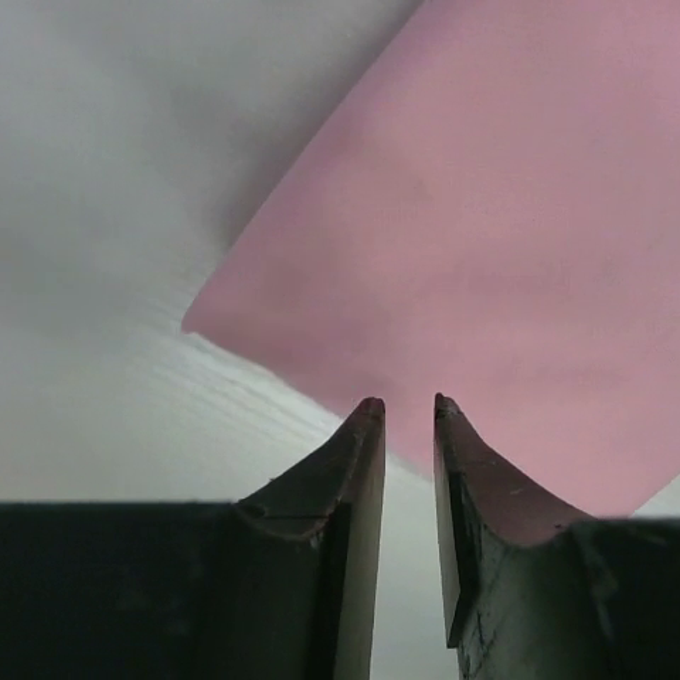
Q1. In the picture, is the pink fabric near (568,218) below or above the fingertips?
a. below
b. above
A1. b. above

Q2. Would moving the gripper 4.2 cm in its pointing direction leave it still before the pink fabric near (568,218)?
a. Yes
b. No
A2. a. Yes

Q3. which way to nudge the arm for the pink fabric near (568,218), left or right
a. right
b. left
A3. a. right

